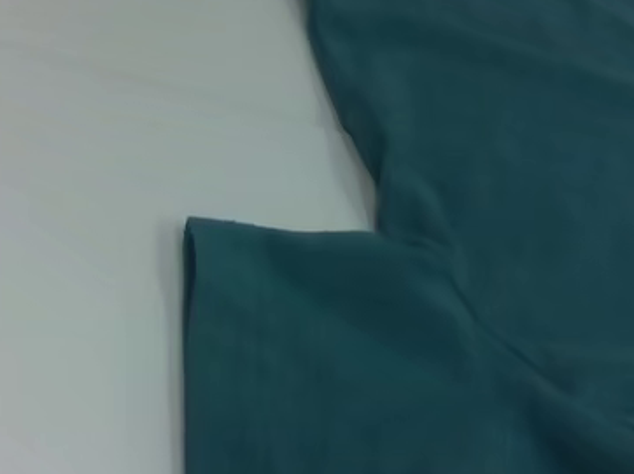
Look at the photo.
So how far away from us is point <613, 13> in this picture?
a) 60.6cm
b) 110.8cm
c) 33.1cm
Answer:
a
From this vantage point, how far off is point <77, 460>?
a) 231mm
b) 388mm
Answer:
a
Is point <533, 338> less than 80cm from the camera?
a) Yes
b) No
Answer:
a
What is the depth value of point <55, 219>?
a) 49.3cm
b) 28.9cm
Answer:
b
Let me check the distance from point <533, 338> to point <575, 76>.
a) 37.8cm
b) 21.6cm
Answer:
b
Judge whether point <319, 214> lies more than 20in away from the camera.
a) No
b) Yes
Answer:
a
